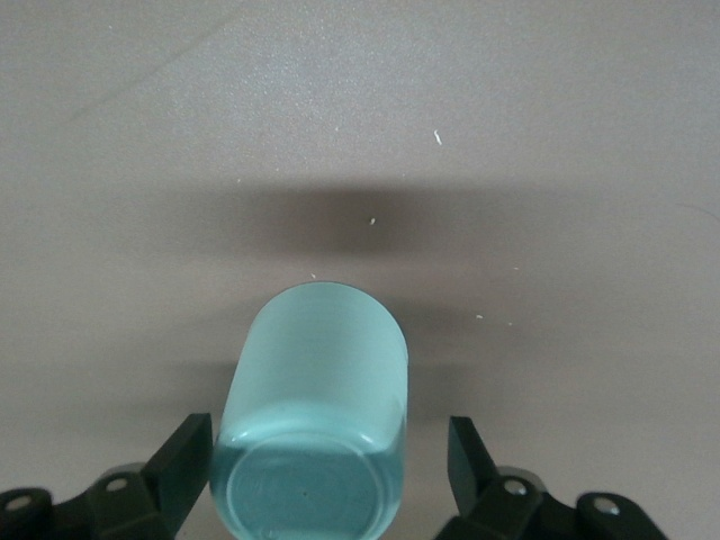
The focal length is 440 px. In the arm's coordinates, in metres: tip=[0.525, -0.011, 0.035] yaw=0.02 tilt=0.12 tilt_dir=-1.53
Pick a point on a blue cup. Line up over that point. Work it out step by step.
Blue cup: pixel (308, 467)
Spot straight below the gripper: (334, 430)
Offset right in the image ≈ -0.004 m
Offset up in the image ≈ 0.020 m, after correcting for the viewing angle (in raw pixels, the point is below the landing spot)
Image right, in the arm's axes = (cos(yaw), sin(yaw)) = (cos(0.02), sin(0.02)) = (1.000, 0.020)
Image up, in the arm's axes = (-sin(yaw), cos(yaw)) = (-0.020, 1.000)
Move = offset right × image right + offset up × image up = -0.004 × (1.000, 0.020) + 0.020 × (-0.020, 1.000) = (-0.004, 0.020) m
Goal = tip + move = (0.525, -0.011) + (-0.004, 0.020) = (0.521, 0.009) m
Distance to move = √((-0.004)² + 0.020²) = 0.02040 m
Lined up before moving (within 0.02 m)? 0.02040 ≥ 0.02, so no
